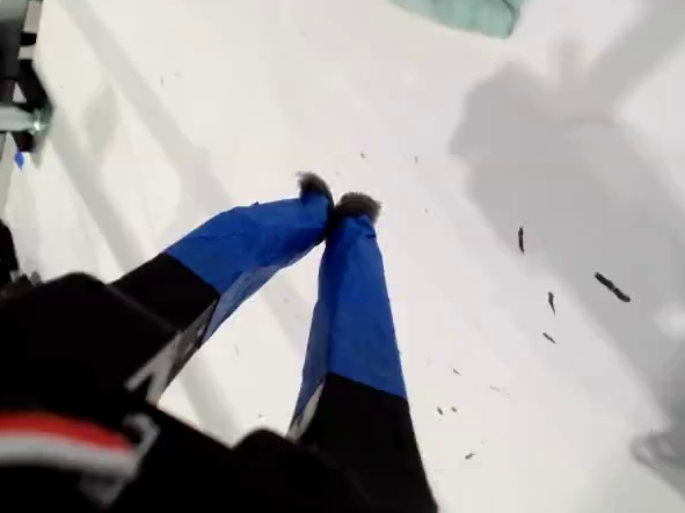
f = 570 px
<question>How far off is pixel x=84, y=59 from whoever took this picture?</question>
<answer>56.0 centimetres or so.</answer>
<question>Pixel x=198, y=177 is less than 30 centimetres from camera, true? Write 1 for yes and 0 for no.</question>
<answer>0</answer>
<question>Pixel x=204, y=177 is how far from the camera?</question>
<answer>It's 44.1 centimetres away.</answer>
<question>Report the point-to-point distance between pixel x=475, y=159 and pixel x=336, y=7.</question>
<answer>approx 11.9 centimetres</answer>
<question>Can you tell me which is farther away, pixel x=529, y=67 or pixel x=336, y=7?</question>
<answer>Pixel x=336, y=7 is more distant.</answer>
